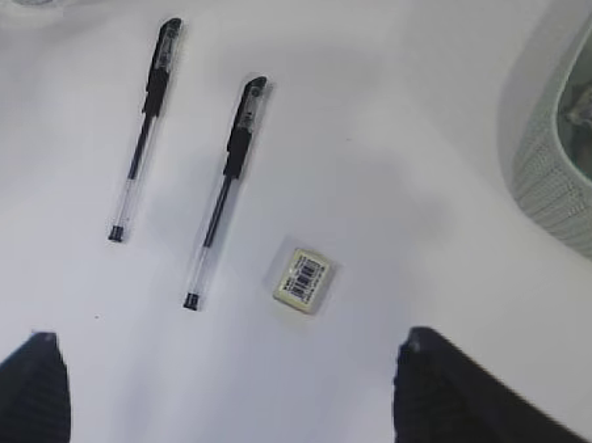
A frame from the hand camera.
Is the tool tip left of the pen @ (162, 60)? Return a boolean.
False
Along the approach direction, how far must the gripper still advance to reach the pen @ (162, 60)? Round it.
Roughly 0.31 metres.
